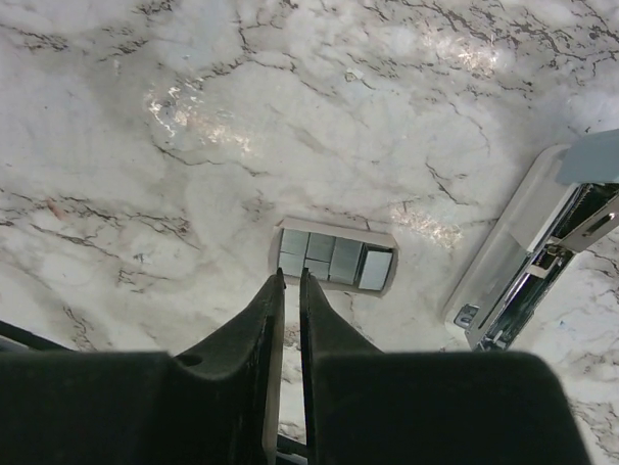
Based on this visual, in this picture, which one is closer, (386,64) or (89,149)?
(386,64)

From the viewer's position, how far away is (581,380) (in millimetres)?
225

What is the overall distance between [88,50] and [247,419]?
17.0 centimetres

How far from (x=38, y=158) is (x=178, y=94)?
0.265 ft

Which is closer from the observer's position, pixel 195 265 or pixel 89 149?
pixel 89 149

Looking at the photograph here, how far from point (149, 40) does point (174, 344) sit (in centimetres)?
16.4

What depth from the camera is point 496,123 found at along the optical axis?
0.170 m

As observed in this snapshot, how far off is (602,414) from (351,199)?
0.201m

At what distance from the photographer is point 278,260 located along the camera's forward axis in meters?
0.198

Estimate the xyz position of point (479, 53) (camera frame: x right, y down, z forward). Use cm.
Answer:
(6.8, -7.2, 15.9)

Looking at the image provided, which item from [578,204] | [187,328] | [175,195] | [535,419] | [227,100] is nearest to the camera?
[535,419]

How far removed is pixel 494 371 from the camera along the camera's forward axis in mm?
33

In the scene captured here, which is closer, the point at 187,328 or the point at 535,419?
the point at 535,419

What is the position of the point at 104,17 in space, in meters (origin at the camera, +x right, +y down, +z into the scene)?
(-0.085, -0.089, 0.164)

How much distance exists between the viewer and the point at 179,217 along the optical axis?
7.91 inches

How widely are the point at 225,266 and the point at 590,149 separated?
16.8 centimetres

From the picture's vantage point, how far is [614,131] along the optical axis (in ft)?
0.446

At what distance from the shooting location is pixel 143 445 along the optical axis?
3.7 cm

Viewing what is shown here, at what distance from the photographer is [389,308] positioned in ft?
0.703

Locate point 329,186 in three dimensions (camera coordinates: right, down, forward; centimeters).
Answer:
(0.9, -2.1, 18.8)

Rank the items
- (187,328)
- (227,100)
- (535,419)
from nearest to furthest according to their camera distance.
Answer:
(535,419)
(227,100)
(187,328)

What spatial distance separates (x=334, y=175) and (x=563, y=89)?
10.1 cm

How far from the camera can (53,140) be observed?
0.189m
